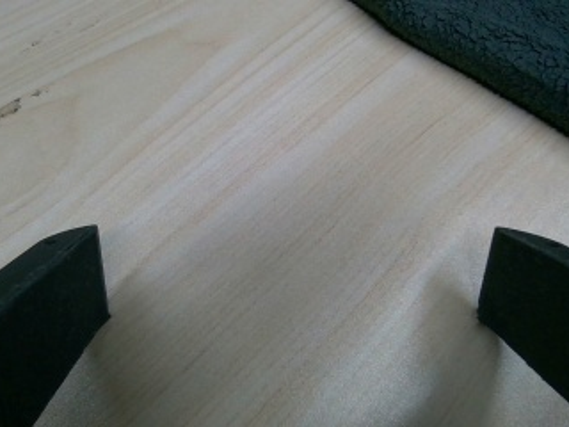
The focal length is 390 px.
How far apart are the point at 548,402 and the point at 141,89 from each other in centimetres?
14.4

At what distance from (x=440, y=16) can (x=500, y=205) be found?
7.1 cm

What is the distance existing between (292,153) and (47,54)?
9.8 cm

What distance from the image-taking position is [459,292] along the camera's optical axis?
0.339 ft

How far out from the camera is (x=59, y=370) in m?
0.066

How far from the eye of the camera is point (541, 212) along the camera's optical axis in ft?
0.379

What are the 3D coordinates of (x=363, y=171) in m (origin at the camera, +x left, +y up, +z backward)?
(-0.024, 0.013, -0.119)

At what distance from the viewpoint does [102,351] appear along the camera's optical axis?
0.091 m

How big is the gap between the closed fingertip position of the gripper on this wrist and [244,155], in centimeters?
2.9

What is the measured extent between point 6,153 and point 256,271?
0.287 feet

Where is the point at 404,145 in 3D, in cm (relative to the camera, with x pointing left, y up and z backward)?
(-3.7, 2.2, -12.4)

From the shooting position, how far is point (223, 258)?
10.3cm

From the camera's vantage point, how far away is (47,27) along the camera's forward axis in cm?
14.0

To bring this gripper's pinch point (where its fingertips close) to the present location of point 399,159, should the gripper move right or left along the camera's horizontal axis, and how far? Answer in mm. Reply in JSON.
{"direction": "right", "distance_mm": 33}

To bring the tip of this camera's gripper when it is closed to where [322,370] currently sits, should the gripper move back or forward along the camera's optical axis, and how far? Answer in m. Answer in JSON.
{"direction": "back", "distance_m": 0.021}

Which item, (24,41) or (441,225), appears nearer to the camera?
(441,225)

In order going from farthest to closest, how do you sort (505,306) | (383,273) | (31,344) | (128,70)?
(128,70) → (383,273) → (505,306) → (31,344)

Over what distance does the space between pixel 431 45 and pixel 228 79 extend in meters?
0.073

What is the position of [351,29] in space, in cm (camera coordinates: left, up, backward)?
(-2.5, 7.0, -14.7)

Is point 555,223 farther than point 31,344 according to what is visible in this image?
Yes

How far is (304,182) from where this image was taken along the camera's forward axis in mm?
116

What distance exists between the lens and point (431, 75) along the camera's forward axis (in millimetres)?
138

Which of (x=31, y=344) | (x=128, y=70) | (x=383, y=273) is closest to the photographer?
(x=31, y=344)

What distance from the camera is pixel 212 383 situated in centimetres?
9.0

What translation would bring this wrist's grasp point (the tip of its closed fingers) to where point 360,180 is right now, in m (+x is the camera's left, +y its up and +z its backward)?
(-0.021, 0.017, -0.003)

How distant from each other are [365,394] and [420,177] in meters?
0.064

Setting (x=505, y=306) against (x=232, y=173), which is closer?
(x=505, y=306)
